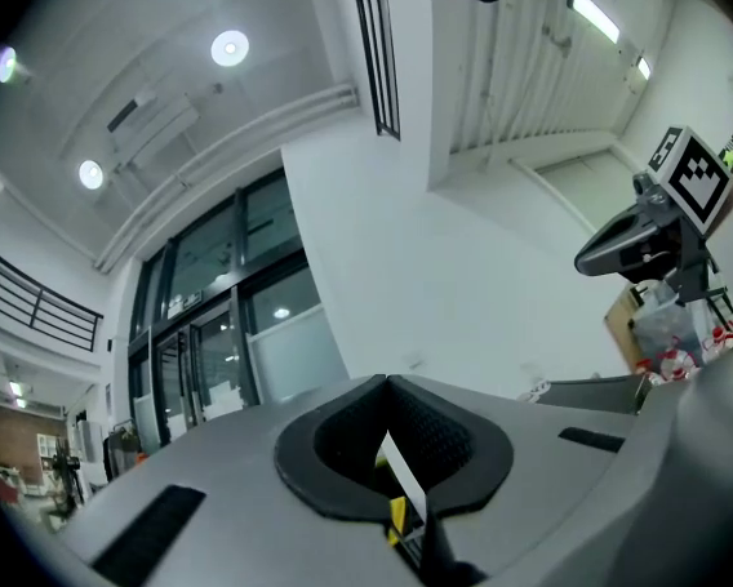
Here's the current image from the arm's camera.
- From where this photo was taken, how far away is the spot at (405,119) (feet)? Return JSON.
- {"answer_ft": 3.8}
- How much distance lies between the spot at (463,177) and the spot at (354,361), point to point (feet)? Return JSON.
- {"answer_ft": 5.8}
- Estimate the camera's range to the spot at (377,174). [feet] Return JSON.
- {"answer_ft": 5.3}
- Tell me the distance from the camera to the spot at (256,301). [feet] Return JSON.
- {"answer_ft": 6.1}
